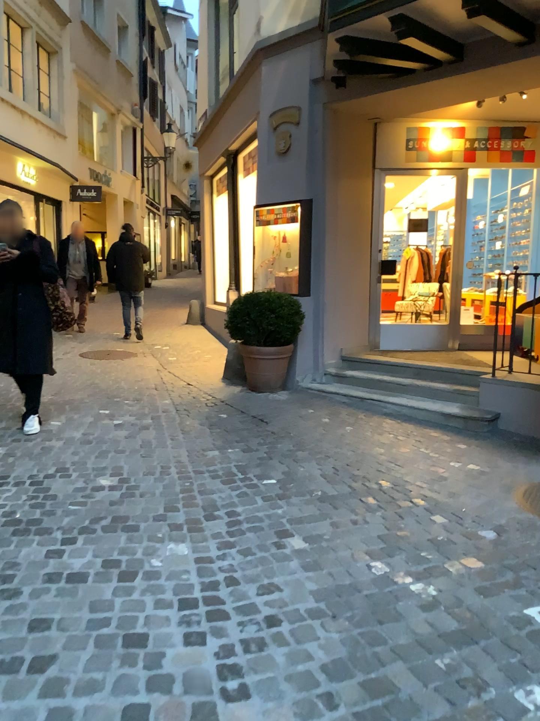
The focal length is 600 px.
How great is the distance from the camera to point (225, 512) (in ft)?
10.2

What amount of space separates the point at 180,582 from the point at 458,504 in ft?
5.53

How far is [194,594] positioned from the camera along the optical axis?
2.32 meters

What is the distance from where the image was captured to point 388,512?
3172mm

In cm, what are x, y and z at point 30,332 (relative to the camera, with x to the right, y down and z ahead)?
(-178, -15, 446)

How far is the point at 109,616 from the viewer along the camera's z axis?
7.07 ft

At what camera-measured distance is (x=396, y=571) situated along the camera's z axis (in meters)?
2.56

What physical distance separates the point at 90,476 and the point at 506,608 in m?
2.34

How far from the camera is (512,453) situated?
14.1ft

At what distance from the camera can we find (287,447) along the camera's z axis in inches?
167

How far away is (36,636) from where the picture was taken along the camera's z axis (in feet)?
6.66

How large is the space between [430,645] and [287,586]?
0.60m

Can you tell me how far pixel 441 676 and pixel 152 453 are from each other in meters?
2.49

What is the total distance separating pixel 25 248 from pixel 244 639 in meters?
3.45

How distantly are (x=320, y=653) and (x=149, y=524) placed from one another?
1217 mm

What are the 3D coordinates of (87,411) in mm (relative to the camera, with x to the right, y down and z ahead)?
(-1509, 486, 4949)

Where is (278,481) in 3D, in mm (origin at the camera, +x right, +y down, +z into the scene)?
(57, 772, 3572)

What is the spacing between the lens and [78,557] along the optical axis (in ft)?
8.46
